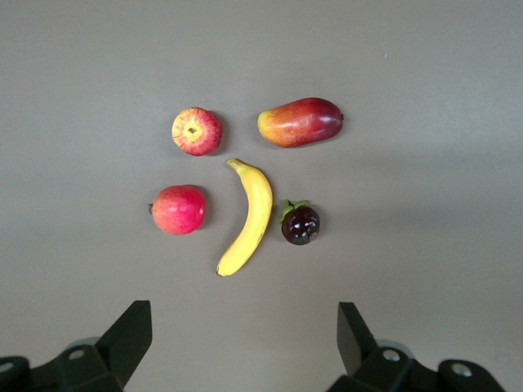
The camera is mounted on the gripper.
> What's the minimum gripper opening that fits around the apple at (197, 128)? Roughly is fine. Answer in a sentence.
The width across the apple at (197, 128) works out to 7 cm.
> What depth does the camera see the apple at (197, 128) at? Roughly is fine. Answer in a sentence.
Judging by eye, the apple at (197, 128) is 44 cm from the camera.
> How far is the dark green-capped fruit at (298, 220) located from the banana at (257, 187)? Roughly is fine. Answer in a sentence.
A straight line from the dark green-capped fruit at (298, 220) to the banana at (257, 187) would be 8 cm long.
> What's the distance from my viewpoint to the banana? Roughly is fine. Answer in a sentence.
The distance from the camera to the banana is 48 cm.
